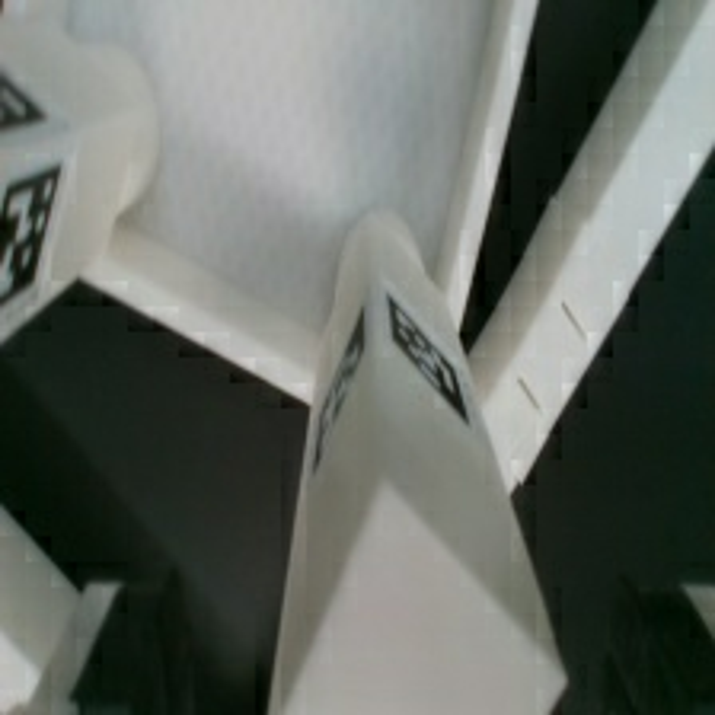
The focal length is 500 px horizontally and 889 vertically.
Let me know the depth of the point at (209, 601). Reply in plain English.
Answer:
The point at (209, 601) sits about 22.6 centimetres away.
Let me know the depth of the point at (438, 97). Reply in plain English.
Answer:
The point at (438, 97) sits about 18.6 centimetres away.
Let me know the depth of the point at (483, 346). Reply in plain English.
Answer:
The point at (483, 346) sits about 19.9 centimetres away.
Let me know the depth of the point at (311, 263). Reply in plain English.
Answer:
The point at (311, 263) sits about 19.7 centimetres away.
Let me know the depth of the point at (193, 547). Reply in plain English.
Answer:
The point at (193, 547) sits about 22.1 centimetres away.
